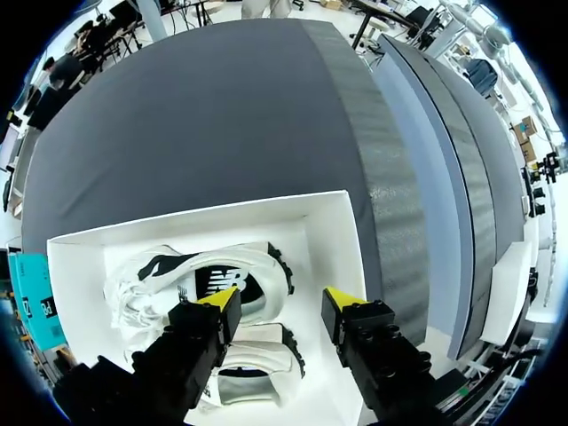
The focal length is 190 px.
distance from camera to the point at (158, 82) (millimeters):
279
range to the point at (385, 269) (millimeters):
268
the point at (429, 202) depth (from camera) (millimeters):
477
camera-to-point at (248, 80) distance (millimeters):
293
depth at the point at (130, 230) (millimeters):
139
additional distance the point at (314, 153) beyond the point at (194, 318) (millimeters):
206
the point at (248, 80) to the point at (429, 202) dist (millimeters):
623
